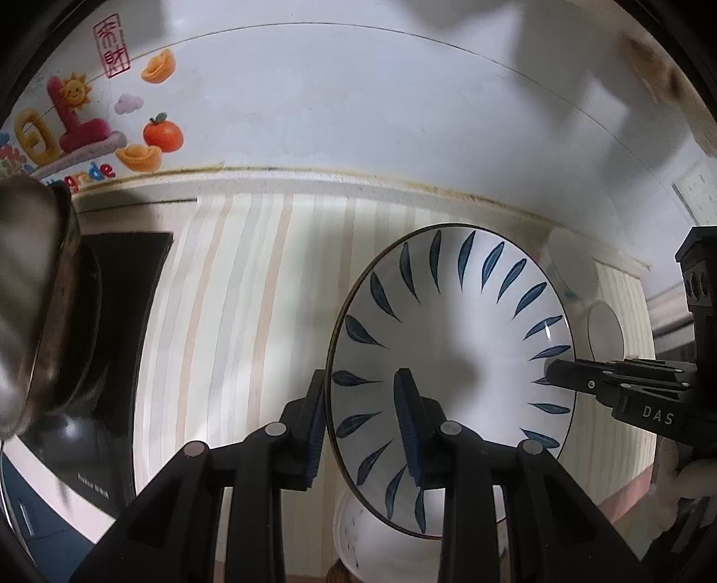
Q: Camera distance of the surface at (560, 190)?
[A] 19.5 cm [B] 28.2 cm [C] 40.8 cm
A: [B] 28.2 cm
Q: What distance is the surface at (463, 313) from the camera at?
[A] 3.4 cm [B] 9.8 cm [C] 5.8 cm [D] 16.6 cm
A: [D] 16.6 cm
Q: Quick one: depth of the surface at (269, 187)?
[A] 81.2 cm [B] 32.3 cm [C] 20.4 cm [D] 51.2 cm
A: [B] 32.3 cm
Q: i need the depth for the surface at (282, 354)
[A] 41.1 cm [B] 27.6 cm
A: [B] 27.6 cm
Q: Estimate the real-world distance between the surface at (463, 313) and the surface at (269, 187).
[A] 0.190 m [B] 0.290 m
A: [B] 0.290 m
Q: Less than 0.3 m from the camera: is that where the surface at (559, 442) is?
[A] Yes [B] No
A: [A] Yes
